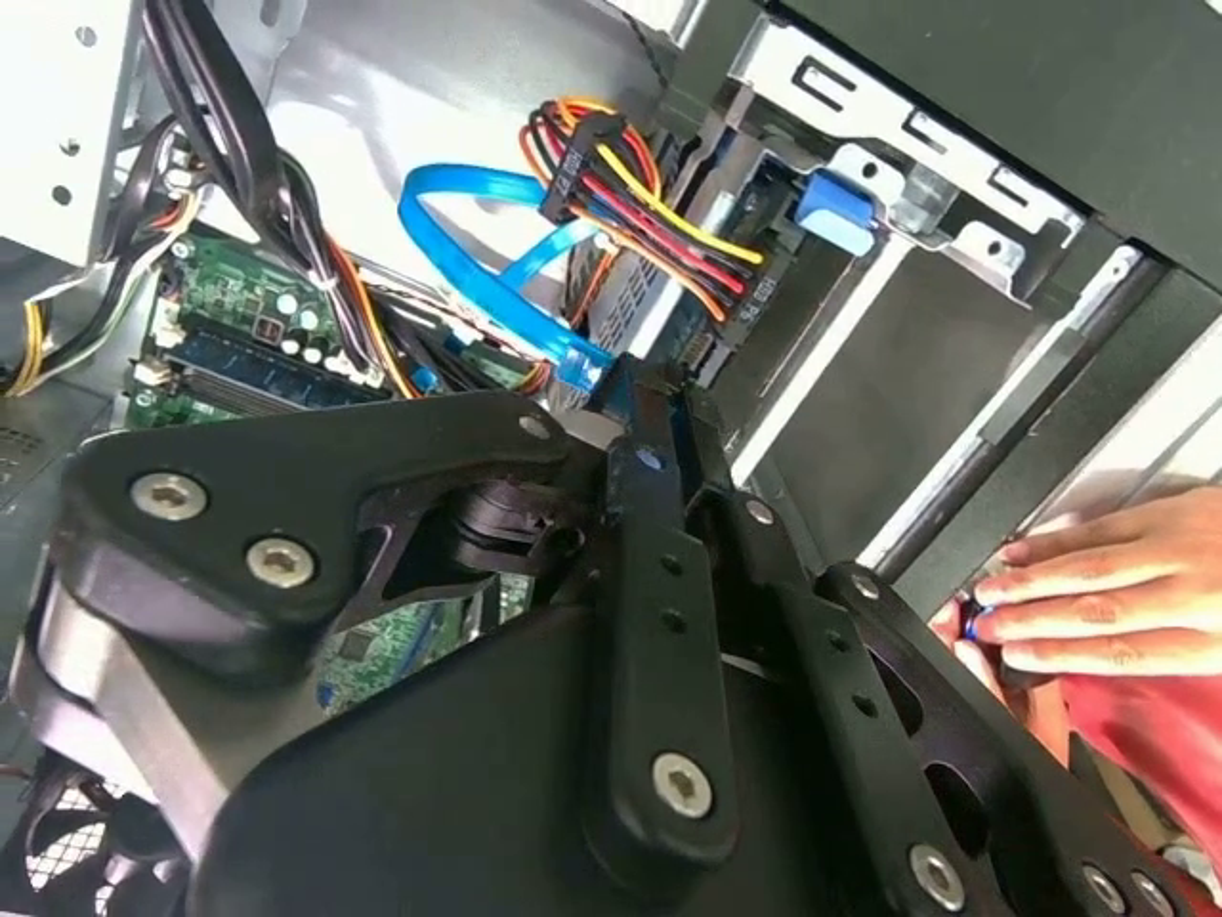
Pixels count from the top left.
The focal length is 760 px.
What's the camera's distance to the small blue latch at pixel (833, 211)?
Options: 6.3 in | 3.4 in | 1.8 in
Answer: 6.3 in
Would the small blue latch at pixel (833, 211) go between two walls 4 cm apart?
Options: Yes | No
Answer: Yes
